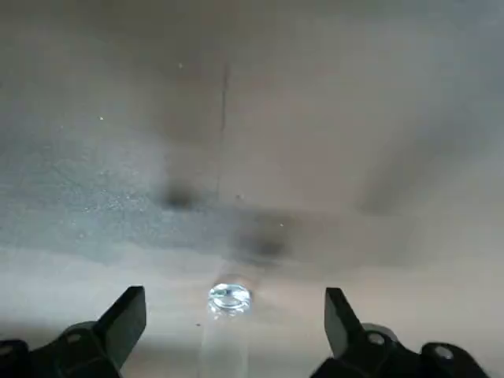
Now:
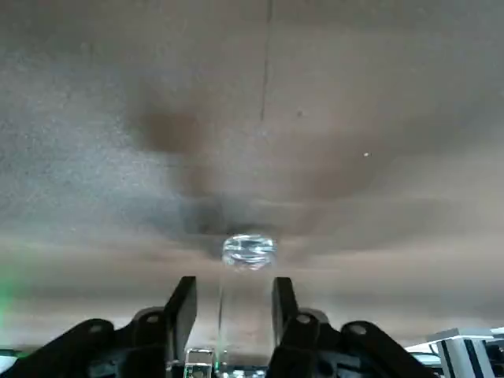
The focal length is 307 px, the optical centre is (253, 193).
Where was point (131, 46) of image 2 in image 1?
[148, 153]
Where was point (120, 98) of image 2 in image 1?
[135, 177]
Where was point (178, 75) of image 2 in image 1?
[170, 169]
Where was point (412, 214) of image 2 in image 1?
[322, 273]
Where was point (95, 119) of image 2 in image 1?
[116, 188]
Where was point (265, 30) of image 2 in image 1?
[218, 153]
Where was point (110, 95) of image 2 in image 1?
[129, 176]
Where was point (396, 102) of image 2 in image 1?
[291, 194]
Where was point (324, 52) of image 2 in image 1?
[248, 165]
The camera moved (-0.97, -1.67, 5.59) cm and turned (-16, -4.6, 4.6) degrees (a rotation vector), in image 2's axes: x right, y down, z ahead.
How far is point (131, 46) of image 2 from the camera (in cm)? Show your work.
In image 1: (148, 153)
Lens distortion: small
Without the rotation = (148, 153) rotated by (16, 4.6, -4.6) degrees = (162, 71)
Disparity in x = 162 - 131 = 31 px
Pixels from centre = 162 - 253 = -91 px
Depth = (focal length × move right - pixels from centre × move ahead) / disparity = (307 × (-0.97) - (-91) × 5.59) / 31 = (-297.79 - (-508.69)) / 31 = 210.9 / 31 = 6.8 cm
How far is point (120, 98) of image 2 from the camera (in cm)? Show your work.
In image 1: (135, 177)
Lens distortion: small
Without the rotation = (135, 177) rotated by (16, 4.6, -4.6) degrees = (153, 98)
Disparity in x = 153 - 120 = 33 px
Pixels from centre = 153 - 253 = -100 px
Depth = (focal length × move right - pixels from centre × move ahead) / disparity = (307 × (-0.97) - (-100) × 5.59) / 33 = (-297.79 - (-559)) / 33 = 261.21 / 33 = 7.9 cm
